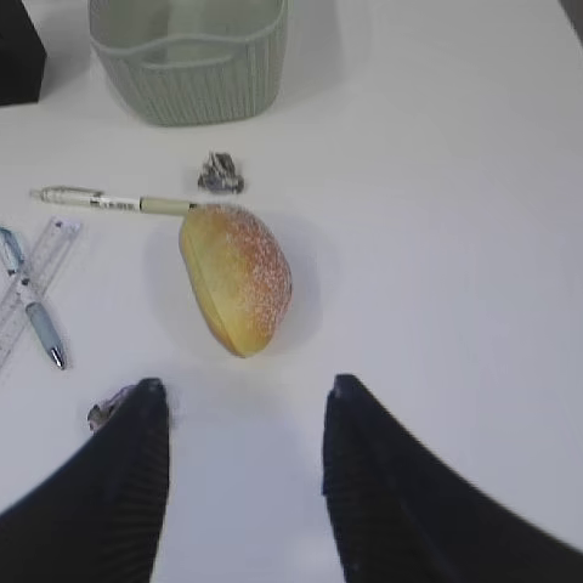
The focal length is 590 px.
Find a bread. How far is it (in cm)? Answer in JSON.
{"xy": [238, 270], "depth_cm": 35.4}
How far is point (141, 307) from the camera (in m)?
0.42
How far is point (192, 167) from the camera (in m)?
0.48
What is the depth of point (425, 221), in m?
0.43
